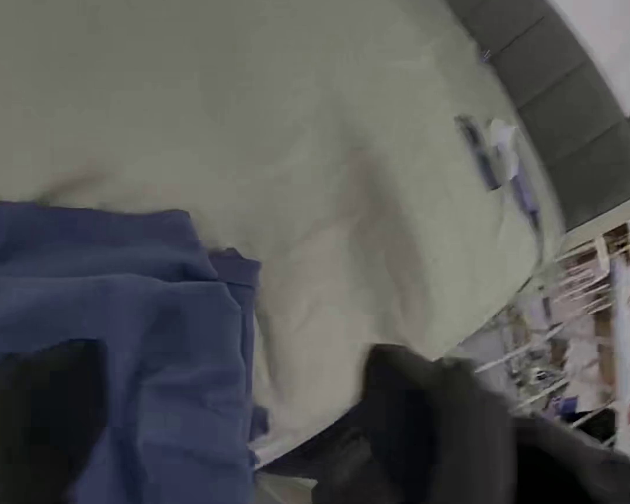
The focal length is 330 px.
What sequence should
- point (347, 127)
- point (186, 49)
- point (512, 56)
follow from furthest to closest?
point (512, 56), point (347, 127), point (186, 49)

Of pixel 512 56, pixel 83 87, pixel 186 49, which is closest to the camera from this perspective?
pixel 83 87

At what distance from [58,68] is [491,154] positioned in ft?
2.313

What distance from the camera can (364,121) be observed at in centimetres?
37.2

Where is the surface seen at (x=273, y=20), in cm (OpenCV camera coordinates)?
(-3.8, -27.8, 33.3)

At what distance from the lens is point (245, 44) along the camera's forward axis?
291mm

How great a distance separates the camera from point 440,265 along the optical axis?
1.266 ft

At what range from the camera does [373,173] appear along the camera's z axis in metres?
0.357

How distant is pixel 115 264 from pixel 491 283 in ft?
1.583

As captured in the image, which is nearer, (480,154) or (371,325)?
(371,325)

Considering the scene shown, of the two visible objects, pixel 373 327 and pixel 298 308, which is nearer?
pixel 298 308

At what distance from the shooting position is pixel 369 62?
431 millimetres

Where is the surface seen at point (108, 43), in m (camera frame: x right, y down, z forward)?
(-0.164, -0.172, 0.197)

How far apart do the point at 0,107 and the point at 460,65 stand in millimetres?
838

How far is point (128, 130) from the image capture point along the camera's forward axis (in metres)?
0.195

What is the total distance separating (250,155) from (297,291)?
11.7 cm

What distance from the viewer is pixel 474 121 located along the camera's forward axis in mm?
597

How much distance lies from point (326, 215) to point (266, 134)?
0.090 meters

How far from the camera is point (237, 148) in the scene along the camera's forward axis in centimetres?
25.1

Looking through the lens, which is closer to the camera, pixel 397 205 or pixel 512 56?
pixel 397 205

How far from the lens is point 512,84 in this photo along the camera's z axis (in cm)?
70.7

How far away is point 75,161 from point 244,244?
0.135m

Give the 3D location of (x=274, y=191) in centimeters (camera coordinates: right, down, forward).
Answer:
(-3.3, -5.0, 26.8)
